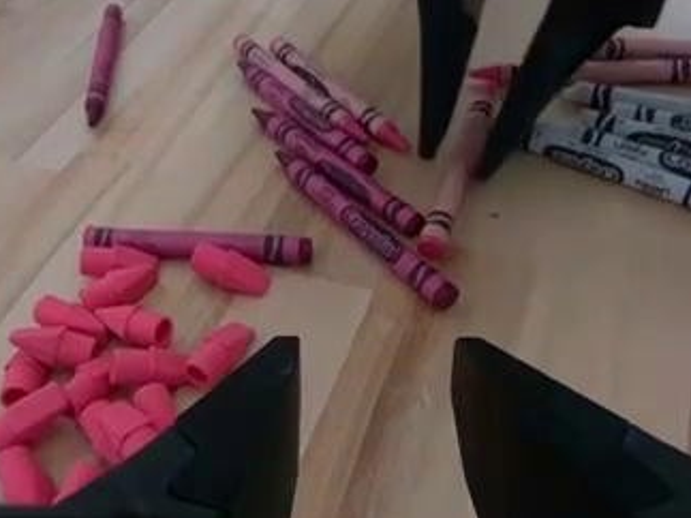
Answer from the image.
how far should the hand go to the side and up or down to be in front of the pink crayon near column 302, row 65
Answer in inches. Left: 1 in, up: 1 in
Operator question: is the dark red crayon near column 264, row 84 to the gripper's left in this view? Yes
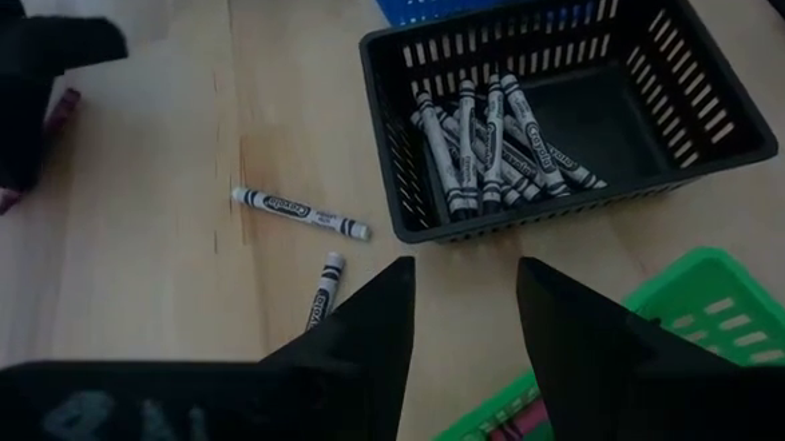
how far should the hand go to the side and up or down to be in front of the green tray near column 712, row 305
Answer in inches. Right: 4 in, down: 1 in
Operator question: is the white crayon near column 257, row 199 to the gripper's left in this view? Yes
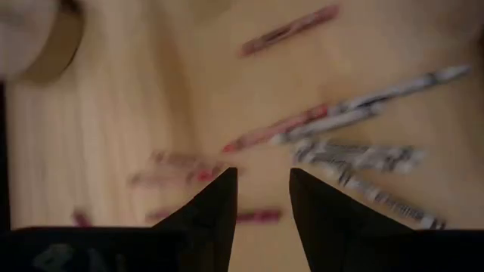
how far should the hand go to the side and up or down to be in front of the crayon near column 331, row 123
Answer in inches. Right: 2 in, up: 0 in
